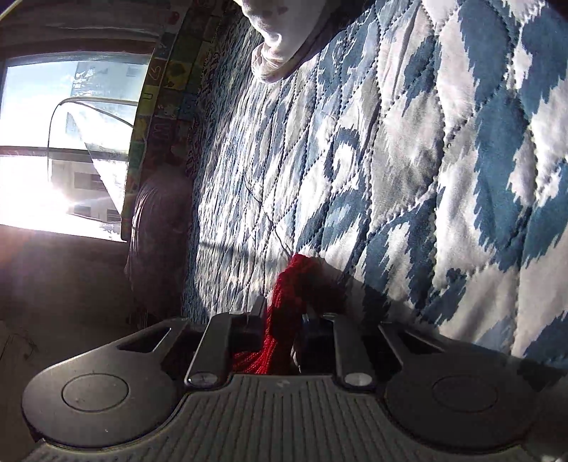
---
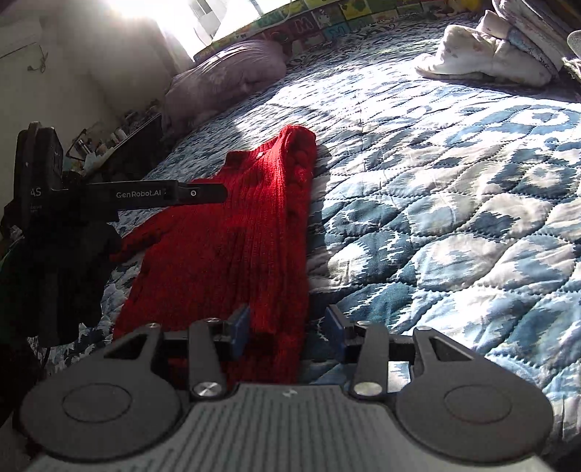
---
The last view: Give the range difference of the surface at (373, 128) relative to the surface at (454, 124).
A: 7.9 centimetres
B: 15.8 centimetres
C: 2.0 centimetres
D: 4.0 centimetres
A: 7.9 centimetres
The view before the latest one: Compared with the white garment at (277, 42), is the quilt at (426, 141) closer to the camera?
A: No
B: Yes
B: Yes
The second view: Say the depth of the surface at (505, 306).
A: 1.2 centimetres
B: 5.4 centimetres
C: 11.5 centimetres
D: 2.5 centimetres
C: 11.5 centimetres
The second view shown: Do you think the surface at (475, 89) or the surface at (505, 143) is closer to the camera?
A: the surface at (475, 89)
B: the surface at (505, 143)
B: the surface at (505, 143)
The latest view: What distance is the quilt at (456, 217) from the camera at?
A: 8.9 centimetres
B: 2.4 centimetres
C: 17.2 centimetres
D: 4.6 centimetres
C: 17.2 centimetres
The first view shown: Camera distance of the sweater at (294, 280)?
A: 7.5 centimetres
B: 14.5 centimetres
B: 14.5 centimetres
